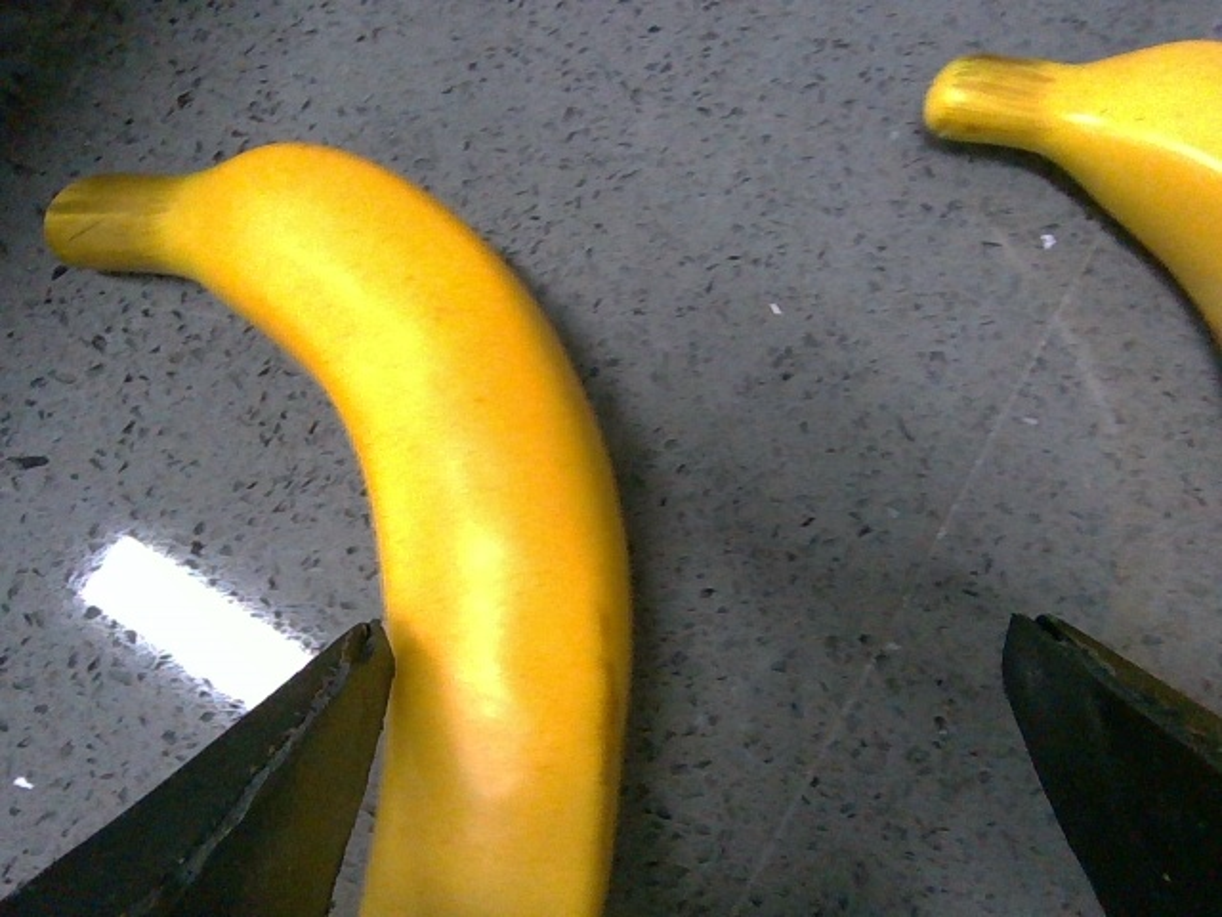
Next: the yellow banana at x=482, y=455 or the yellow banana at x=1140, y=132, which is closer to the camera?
the yellow banana at x=482, y=455

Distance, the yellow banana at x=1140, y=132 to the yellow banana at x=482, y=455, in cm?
14.5 cm

